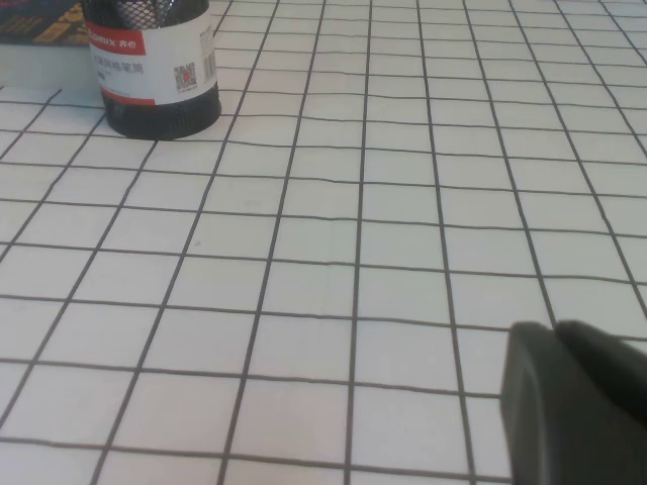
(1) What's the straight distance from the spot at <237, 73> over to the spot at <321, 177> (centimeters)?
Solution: Approximately 16.6 cm.
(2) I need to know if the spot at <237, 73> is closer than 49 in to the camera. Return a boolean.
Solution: True
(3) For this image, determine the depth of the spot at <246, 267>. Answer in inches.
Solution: Approximately 12.9 in.
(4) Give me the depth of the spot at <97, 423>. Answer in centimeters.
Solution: Approximately 25.5 cm.
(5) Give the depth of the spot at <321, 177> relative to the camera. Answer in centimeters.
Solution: Approximately 39.1 cm.
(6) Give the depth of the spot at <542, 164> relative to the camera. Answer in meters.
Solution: Approximately 0.403 m.
